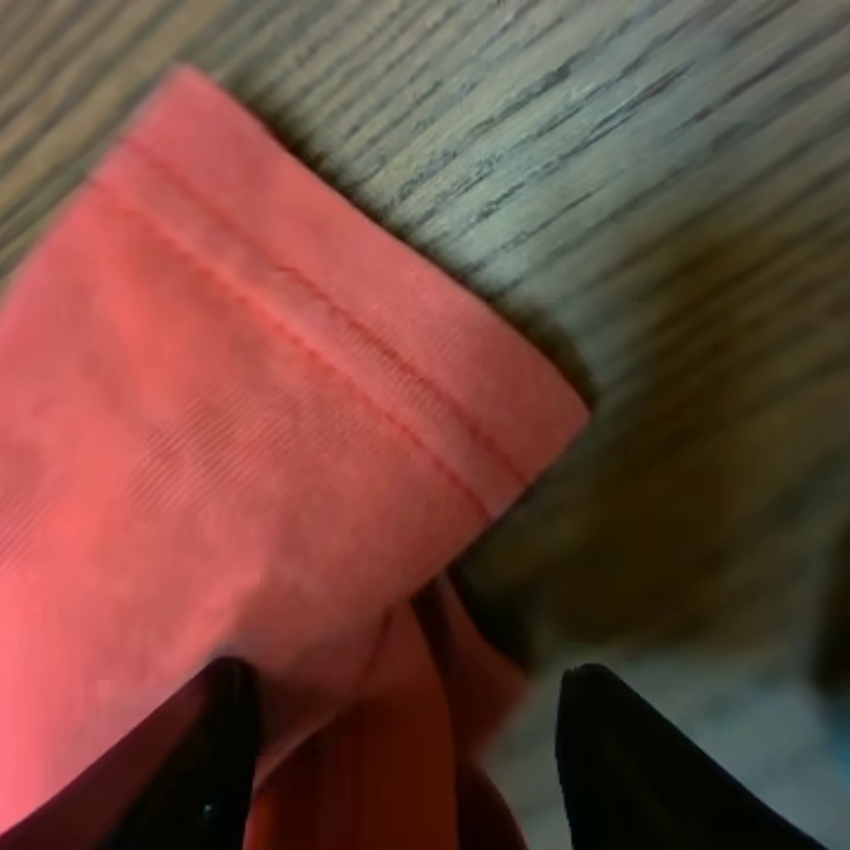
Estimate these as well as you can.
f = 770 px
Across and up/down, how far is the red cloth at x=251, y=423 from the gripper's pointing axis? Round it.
left: 2 cm, up: 3 cm

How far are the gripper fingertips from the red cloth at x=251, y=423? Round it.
4 cm

